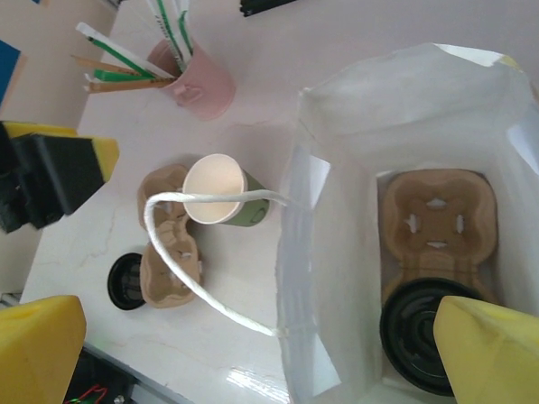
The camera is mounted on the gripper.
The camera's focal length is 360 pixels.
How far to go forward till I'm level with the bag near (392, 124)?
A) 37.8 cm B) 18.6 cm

B)

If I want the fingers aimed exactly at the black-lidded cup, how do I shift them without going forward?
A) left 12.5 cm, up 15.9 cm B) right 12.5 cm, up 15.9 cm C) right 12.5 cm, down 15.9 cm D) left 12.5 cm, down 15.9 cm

C)

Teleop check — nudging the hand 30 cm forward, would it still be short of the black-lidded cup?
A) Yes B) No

B)

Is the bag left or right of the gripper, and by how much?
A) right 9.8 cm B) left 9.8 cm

A)

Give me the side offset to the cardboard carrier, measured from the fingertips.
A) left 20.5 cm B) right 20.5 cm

B)

